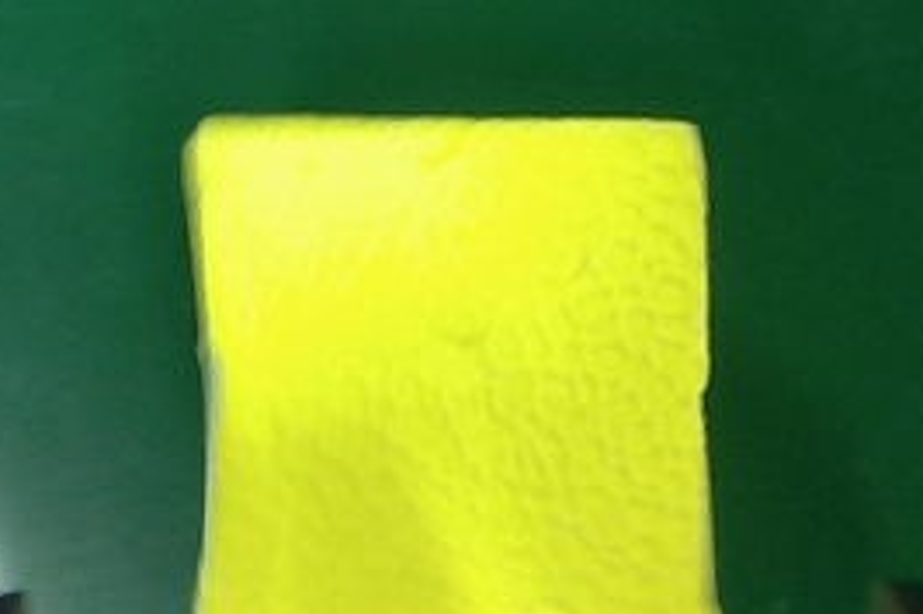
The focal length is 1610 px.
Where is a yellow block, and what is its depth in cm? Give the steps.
Pixel: (456, 393)
Edges: (206, 394), (709, 387)
Size in the image = sqrt((709 - 206)**2 + (394 - 387)**2) = 503 px
True size ~ 7.0 cm
Depth = focal length * true size / size in the image = 1610 * 7.0 / 503 = 22.4 cm
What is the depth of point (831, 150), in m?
0.242
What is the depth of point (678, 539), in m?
0.218
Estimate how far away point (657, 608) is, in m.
0.217
